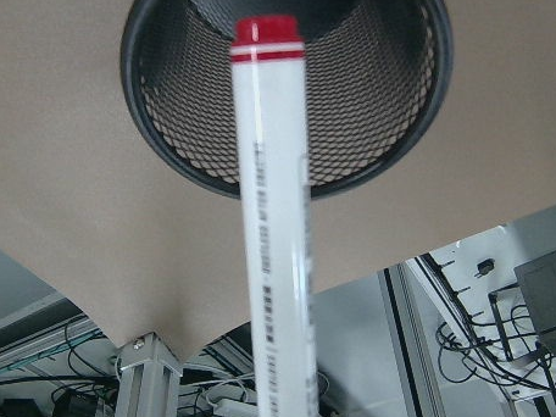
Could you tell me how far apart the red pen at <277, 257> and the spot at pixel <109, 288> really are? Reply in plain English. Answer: From the red pen at <277, 257> to the spot at pixel <109, 288> it is 29.5 cm.
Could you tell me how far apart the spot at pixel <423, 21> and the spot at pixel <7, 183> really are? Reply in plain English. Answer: From the spot at pixel <423, 21> to the spot at pixel <7, 183> it is 25.2 cm.
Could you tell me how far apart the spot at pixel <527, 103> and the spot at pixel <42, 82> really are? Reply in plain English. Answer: From the spot at pixel <527, 103> to the spot at pixel <42, 82> it is 24.4 cm.
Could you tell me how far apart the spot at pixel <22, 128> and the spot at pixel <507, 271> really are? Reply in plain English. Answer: From the spot at pixel <22, 128> to the spot at pixel <507, 271> it is 152.0 cm.
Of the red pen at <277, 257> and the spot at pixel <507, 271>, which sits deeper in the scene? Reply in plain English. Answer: Checking the red pen at <277, 257> against the spot at pixel <507, 271>, the farther from the camera turns out to be the spot at pixel <507, 271>.
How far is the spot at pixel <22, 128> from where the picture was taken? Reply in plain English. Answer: Looking through the camera, the spot at pixel <22, 128> is about 29.1 cm away.
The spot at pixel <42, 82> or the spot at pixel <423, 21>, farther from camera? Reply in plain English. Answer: From the camera's viewpoint, the farther of the spot at pixel <42, 82> and the spot at pixel <423, 21> is the spot at pixel <42, 82>.
